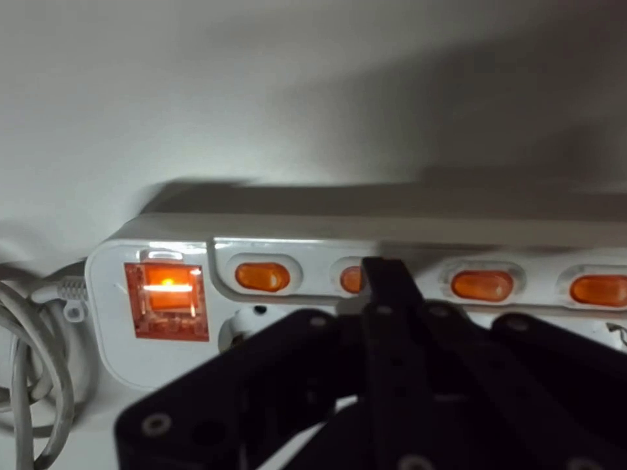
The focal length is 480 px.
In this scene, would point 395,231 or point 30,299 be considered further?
point 30,299

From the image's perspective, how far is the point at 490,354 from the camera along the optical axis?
4.01 inches

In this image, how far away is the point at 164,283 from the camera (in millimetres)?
194

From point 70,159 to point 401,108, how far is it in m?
0.152

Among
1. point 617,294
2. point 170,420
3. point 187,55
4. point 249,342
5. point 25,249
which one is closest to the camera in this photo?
point 170,420

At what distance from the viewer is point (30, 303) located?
24.0 centimetres

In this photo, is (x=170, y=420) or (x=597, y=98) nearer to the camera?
(x=170, y=420)

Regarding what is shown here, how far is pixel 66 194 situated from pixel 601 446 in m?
0.229

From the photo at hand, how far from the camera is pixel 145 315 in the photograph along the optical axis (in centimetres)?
20.0

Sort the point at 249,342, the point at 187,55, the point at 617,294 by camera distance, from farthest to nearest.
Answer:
the point at 187,55 → the point at 617,294 → the point at 249,342

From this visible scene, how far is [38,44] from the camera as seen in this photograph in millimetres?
204

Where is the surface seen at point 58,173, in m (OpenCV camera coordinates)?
(-0.121, -0.029, 0.224)

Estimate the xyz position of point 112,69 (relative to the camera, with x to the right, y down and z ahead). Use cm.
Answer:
(-8.7, -7.1, 20.5)

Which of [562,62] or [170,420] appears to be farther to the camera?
[562,62]

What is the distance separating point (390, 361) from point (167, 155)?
156 mm

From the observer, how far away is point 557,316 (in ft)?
0.593

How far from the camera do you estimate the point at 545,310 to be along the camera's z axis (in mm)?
182

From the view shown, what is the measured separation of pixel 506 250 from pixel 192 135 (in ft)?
0.453

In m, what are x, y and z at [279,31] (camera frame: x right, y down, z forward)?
(-0.014, -0.082, 0.193)

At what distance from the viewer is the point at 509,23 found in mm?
185

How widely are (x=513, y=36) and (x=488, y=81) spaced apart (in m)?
0.018

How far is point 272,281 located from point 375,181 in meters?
0.064

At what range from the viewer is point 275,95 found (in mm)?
202
